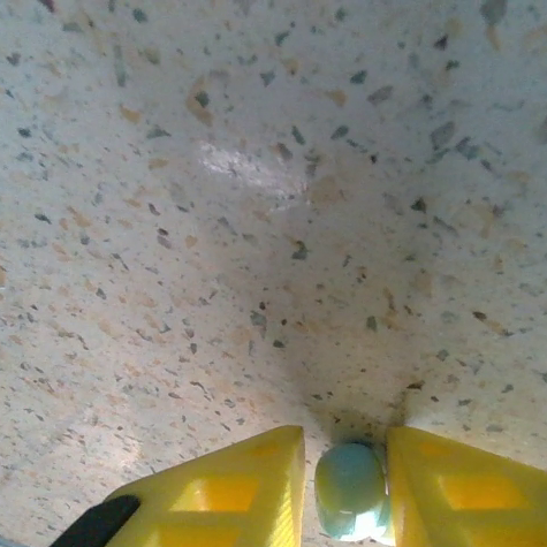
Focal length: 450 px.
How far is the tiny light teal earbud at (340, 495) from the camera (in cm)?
9.1
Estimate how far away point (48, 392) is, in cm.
11.4
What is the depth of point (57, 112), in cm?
6.7
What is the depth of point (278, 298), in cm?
7.7
